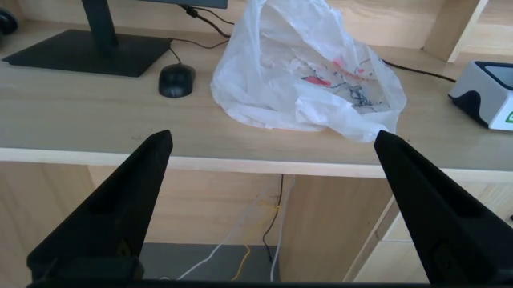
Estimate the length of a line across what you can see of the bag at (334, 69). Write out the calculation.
True span ≈ 28.8 cm
Edge pixels: (223, 54), (397, 78)
Span in the image = √((397 - 223)² + (78 - 54)²) = 176 px
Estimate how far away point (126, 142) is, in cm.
29.5
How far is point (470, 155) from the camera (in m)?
0.326
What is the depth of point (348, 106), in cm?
27.4
